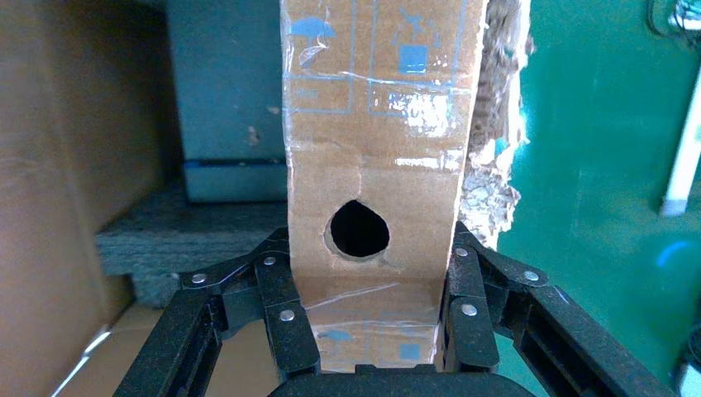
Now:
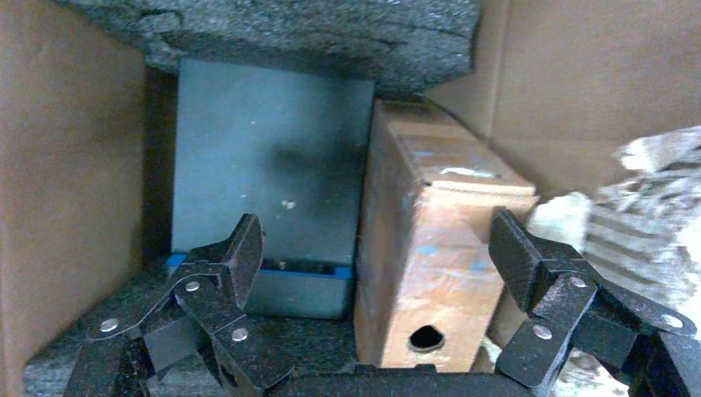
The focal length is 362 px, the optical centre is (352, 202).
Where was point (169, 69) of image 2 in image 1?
[159, 6]
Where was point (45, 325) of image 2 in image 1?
[102, 210]
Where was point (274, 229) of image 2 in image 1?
[263, 132]
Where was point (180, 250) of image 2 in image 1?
[192, 158]
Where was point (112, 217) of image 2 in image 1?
[134, 134]
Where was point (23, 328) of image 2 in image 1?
[88, 209]
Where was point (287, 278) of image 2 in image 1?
[280, 170]
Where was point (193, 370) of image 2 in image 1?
[214, 231]
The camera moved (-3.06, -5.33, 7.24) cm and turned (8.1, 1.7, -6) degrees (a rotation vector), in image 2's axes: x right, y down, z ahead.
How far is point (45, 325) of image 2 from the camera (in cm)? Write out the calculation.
Match in image 1: (102, 210)
Lens distortion: small
With the camera's turn undone = (102, 210) rotated by (-8.1, -1.7, 6) degrees = (82, 235)
Disparity in y = 235 - 325 = -90 px
Pixels from centre = 235 - 202 = 33 px
Depth = (focal length * move down - pixels from centre * move ahead) / disparity = (362 * (-5.33) - 33 * 7.24) / (-90) = (-1929.46 - 238.92) / (-90) = -2168.38 / (-90) = 24.1 cm
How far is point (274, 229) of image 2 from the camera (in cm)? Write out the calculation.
Match in image 1: (263, 132)
Lens distortion: small
With the camera's turn undone = (263, 132) rotated by (-8.1, -1.7, 6) degrees = (258, 174)
Disparity in y = 174 - 229 = -55 px
Pixels from centre = 174 - 202 = -28 px
Depth = (focal length * move down - pixels from centre * move ahead) / disparity = (362 * (-5.33) - (-28) * 7.24) / (-55) = (-1929.46 - (-202.72)) / (-55) = -1726.74 / (-55) = 31.4 cm
